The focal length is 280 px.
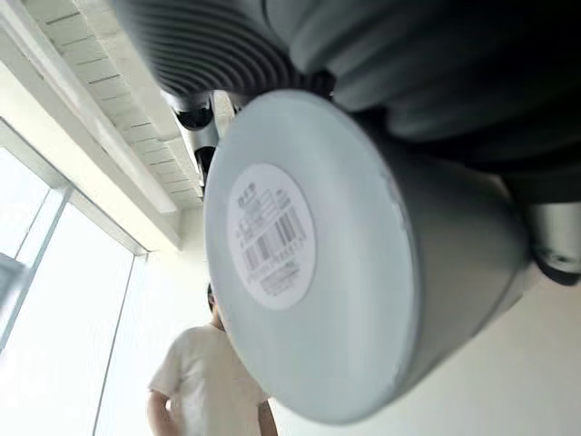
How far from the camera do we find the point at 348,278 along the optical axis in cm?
6.9

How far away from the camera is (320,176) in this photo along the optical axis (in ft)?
0.230

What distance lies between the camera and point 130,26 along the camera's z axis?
7.0cm

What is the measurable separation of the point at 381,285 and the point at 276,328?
43 millimetres

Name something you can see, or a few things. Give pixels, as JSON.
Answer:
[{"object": "bowl", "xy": [345, 262]}]

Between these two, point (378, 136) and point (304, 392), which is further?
point (304, 392)

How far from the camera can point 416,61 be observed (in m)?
0.053

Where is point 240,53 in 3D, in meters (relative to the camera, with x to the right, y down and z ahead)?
(-0.015, -0.047, 0.074)

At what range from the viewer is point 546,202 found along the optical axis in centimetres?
6.1

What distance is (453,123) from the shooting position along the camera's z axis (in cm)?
5.5

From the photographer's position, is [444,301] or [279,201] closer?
[444,301]

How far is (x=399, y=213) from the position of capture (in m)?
0.059

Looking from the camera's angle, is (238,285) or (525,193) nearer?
(525,193)

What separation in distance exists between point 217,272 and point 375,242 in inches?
2.68

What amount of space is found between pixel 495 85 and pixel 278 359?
0.088m

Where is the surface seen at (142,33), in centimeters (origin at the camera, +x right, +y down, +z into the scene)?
(-4.0, -5.1, 7.2)

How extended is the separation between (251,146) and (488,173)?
6.2 centimetres

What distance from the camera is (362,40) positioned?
0.055 metres
